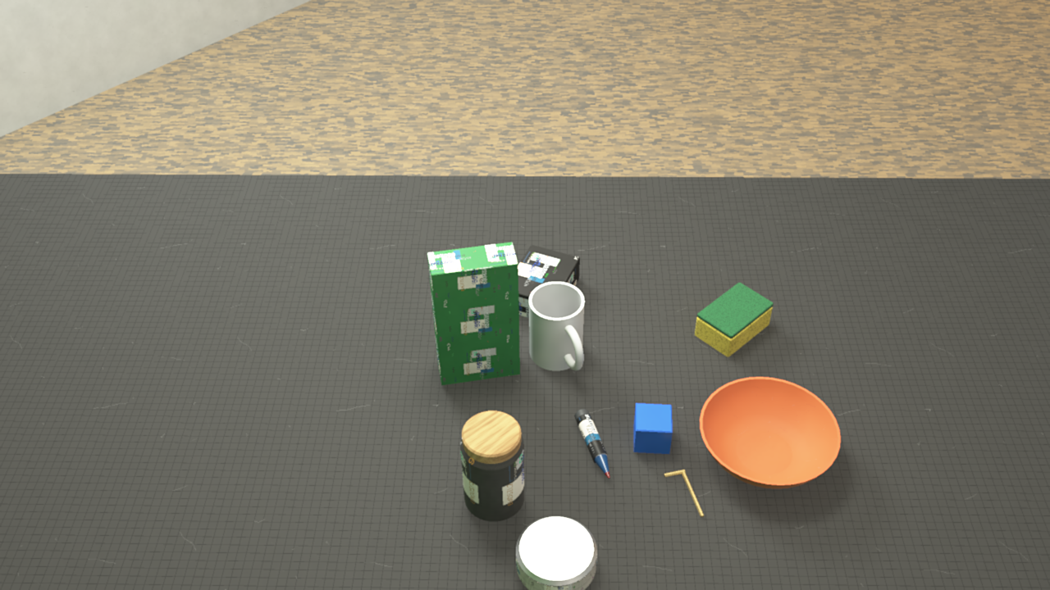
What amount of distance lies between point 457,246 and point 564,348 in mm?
281

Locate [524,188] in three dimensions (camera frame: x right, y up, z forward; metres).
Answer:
(-0.001, 0.159, 1.624)

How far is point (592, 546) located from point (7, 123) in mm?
2764

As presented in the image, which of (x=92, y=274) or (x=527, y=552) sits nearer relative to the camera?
(x=527, y=552)

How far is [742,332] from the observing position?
53.51 inches

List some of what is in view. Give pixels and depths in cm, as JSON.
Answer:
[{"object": "hex key", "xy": [689, 487], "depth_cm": 122.0}, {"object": "cube", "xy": [653, 428], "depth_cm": 123.4}]

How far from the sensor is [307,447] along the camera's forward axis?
1272 mm

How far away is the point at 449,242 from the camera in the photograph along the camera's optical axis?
1536 mm

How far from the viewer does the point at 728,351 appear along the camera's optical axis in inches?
53.62

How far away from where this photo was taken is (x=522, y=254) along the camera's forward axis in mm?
1516

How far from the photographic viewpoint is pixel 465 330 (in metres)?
1.281

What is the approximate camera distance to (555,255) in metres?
1.455

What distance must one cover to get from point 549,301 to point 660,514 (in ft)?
1.014

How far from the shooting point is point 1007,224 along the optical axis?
1554 mm

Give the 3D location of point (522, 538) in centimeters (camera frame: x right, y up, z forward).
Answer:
(-0.2, -25.6, 113.7)

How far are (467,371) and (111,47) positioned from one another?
2513 millimetres

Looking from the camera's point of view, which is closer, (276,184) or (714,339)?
(714,339)

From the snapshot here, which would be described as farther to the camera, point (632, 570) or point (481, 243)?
point (481, 243)
